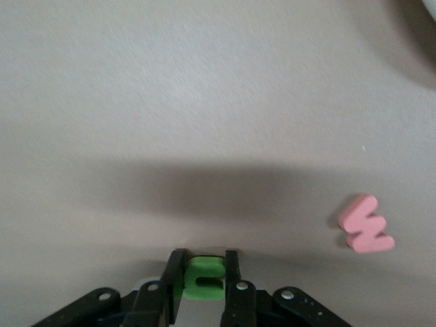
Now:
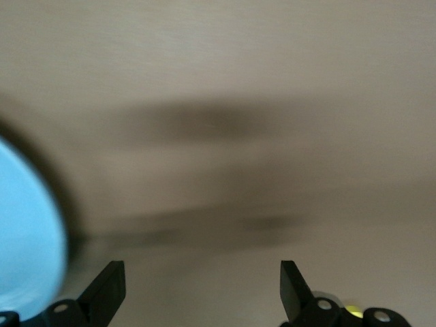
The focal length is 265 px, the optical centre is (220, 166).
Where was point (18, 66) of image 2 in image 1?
out of view
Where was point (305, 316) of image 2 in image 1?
on the gripper
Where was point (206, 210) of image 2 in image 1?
out of view
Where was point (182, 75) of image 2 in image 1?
out of view
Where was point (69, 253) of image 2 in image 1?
out of view
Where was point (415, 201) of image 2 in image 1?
[234, 238]
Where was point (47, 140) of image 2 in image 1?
out of view
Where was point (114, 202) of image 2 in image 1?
out of view
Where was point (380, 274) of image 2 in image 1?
out of view
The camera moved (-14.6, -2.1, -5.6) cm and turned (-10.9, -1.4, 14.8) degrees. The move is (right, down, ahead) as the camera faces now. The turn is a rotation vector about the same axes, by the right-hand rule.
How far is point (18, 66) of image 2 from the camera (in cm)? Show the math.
Same point in image 1: out of view, so can't triangulate
Depth by eye ≈ 16.8 cm
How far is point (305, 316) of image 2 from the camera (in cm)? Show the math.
Same point in image 1: it moves with the camera, so can't triangulate
Depth by eye ≈ 9.7 cm
